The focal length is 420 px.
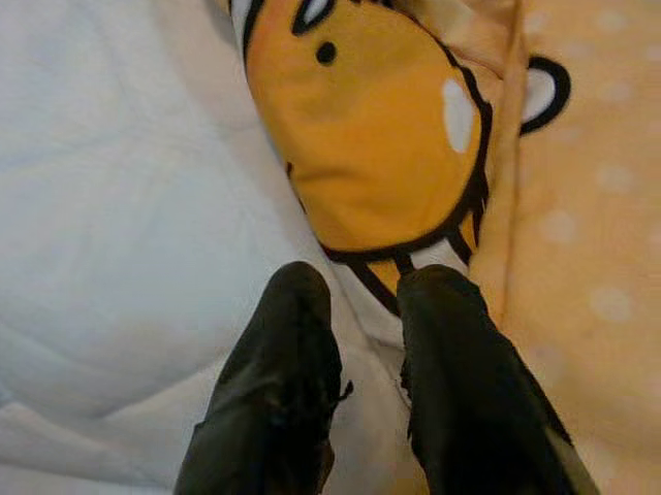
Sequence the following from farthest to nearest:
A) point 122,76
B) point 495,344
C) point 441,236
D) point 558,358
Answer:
1. point 122,76
2. point 441,236
3. point 558,358
4. point 495,344

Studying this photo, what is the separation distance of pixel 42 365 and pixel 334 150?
5.33 inches

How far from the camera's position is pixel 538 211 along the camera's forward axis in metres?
0.137

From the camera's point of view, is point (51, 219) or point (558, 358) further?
point (51, 219)

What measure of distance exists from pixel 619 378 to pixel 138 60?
0.763ft

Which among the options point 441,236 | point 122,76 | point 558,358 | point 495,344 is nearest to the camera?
point 495,344

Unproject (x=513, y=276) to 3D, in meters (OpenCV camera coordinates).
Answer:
(0.057, 0.011, 0.130)

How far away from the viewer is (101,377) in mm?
157

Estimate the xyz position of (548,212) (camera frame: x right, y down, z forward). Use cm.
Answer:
(7.1, -1.0, 13.6)

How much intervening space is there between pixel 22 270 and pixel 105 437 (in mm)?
71

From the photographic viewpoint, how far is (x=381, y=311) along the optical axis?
0.507ft

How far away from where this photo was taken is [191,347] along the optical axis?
0.526 feet

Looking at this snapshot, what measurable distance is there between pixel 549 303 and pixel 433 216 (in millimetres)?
51

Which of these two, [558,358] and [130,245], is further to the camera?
[130,245]

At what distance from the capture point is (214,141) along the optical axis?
191 millimetres

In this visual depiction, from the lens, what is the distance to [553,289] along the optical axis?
12.4 centimetres

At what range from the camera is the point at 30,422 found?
0.158 m

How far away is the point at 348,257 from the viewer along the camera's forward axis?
6.39 inches

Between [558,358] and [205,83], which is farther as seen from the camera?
[205,83]

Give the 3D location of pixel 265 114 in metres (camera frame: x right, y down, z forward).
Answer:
(-0.027, -0.055, 0.180)

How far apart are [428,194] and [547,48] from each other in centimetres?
8.2

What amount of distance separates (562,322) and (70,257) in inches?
6.76

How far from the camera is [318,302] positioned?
8.5cm
